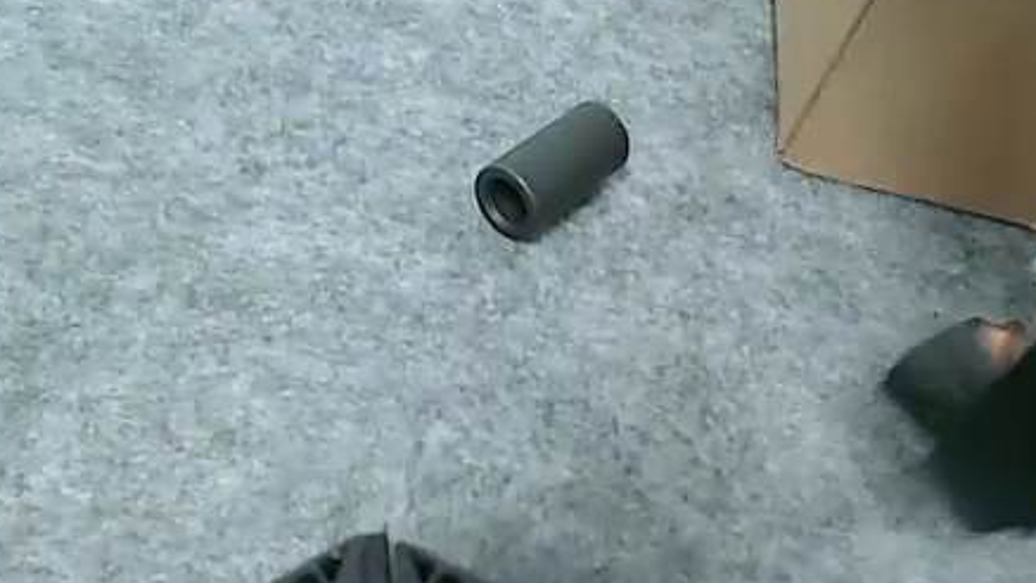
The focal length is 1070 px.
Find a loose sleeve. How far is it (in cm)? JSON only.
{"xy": [553, 169], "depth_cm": 19.0}
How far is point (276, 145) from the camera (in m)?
0.196
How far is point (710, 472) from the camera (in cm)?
17.9
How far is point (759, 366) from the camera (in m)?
0.192
